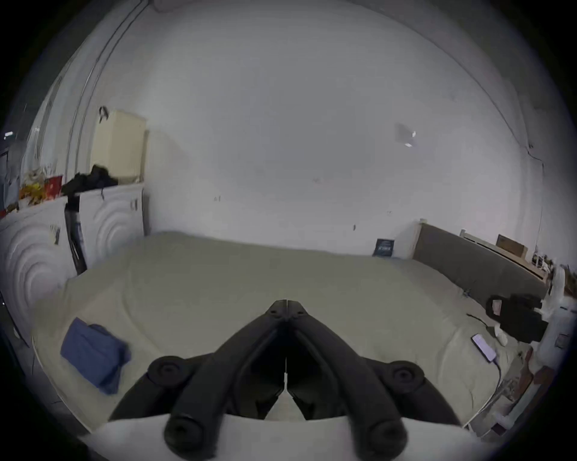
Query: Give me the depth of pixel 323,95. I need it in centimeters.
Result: I'd say 93.2 cm.
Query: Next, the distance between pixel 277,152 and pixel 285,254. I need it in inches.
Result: 26.4 in or so.
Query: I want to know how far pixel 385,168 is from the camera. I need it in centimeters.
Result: About 106.9 cm from the camera.
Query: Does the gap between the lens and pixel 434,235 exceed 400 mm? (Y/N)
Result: Y
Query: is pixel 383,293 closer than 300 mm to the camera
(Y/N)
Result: N
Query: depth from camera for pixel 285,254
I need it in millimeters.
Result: 1071 mm or so.
